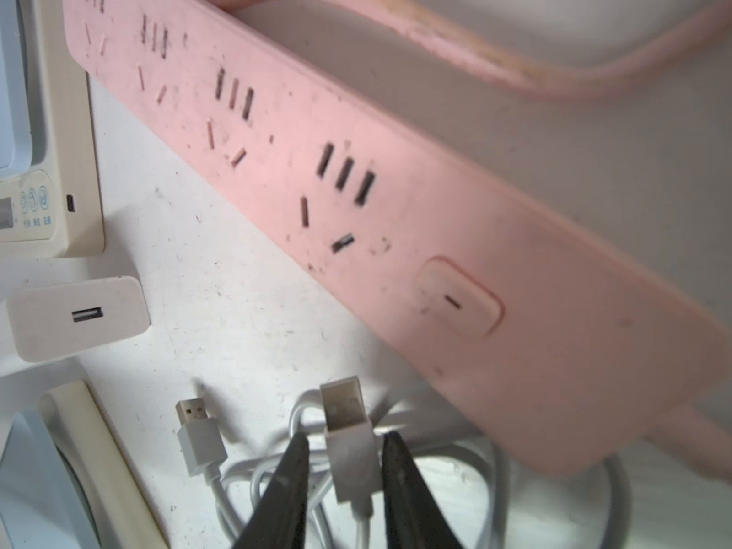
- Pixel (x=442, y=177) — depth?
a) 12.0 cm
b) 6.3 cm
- b)
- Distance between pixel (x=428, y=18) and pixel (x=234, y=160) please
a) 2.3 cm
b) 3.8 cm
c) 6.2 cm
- c)
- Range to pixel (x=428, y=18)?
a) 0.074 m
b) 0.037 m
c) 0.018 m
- a)
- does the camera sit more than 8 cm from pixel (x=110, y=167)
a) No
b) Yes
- b)
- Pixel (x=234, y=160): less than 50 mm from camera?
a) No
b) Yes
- a)
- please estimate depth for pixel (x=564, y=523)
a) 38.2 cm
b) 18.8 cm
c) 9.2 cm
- c)
